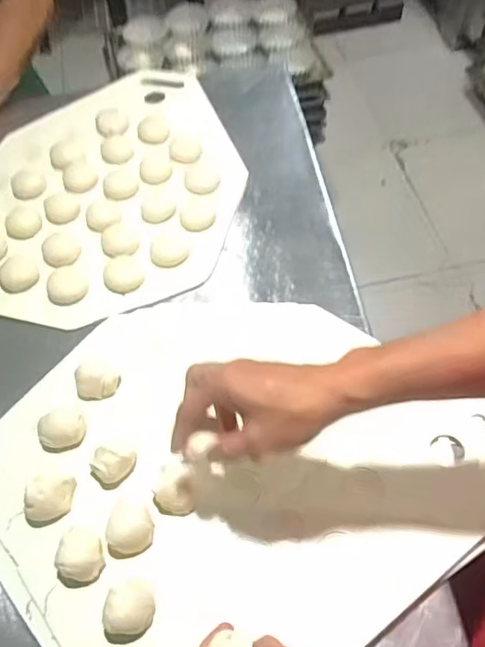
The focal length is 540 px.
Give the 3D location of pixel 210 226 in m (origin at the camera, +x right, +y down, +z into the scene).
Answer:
(-0.043, -0.130, 0.744)

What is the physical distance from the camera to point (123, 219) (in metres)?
0.74

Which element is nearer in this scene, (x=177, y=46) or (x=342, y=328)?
(x=342, y=328)

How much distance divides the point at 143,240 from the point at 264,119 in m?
0.31

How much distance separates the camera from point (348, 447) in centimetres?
58.0

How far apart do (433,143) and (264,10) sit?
0.92 metres

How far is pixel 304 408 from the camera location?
395 millimetres

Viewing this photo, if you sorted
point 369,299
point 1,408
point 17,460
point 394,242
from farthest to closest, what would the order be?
1. point 394,242
2. point 369,299
3. point 1,408
4. point 17,460

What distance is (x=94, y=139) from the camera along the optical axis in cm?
85.9

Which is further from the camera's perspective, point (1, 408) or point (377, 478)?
point (1, 408)

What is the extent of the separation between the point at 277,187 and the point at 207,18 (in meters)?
0.74

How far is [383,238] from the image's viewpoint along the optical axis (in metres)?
1.90

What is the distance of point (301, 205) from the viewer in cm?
77.2

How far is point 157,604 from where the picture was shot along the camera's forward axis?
0.47 metres

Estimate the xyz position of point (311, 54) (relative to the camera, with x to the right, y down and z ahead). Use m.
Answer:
(0.147, -0.567, 1.199)

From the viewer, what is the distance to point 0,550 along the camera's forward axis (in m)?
0.51

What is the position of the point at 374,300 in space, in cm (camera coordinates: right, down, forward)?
(41.0, -6.8, 168.3)

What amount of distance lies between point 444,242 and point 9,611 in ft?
5.90

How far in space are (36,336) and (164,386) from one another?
19.5 centimetres

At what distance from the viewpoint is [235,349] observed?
2.140ft

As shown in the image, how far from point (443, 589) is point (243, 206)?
545 millimetres

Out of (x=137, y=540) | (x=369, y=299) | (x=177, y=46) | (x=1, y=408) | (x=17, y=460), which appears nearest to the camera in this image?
(x=137, y=540)

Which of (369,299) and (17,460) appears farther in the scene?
(369,299)
